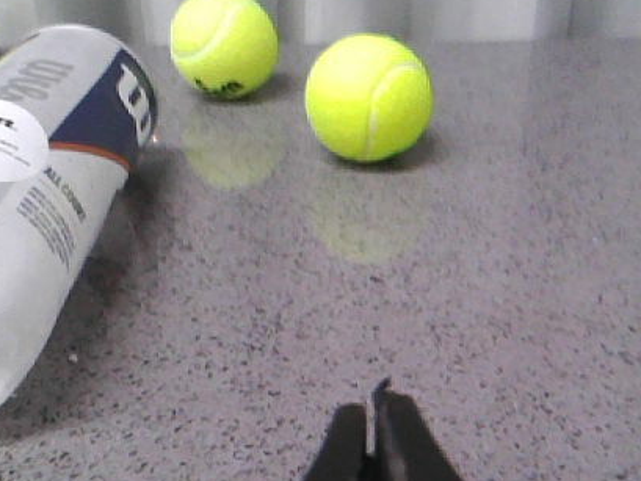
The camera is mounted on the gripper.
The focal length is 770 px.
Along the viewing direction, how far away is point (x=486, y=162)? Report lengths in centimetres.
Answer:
42.7
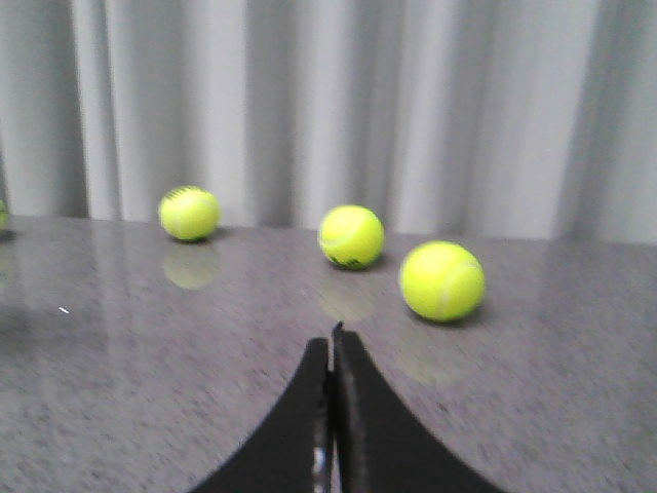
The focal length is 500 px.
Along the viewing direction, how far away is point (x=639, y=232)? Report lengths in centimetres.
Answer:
65.1
